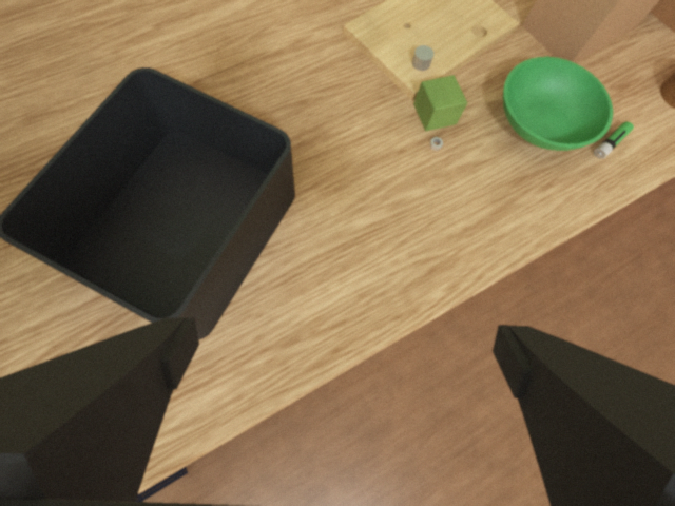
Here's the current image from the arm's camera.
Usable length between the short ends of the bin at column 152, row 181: 14cm
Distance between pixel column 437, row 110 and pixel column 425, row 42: 9cm
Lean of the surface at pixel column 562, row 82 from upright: 37 deg
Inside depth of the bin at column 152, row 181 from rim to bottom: 7cm
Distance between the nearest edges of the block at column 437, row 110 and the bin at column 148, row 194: 13cm
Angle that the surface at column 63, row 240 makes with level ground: 90 deg
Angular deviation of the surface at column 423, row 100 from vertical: 1 deg
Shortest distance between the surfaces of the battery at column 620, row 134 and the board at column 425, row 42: 13cm
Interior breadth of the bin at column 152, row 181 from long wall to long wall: 12cm
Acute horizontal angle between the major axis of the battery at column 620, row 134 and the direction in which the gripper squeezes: 44 deg
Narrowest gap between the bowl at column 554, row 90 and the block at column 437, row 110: 3cm
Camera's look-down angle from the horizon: 70 deg
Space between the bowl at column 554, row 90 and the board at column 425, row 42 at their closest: 4cm
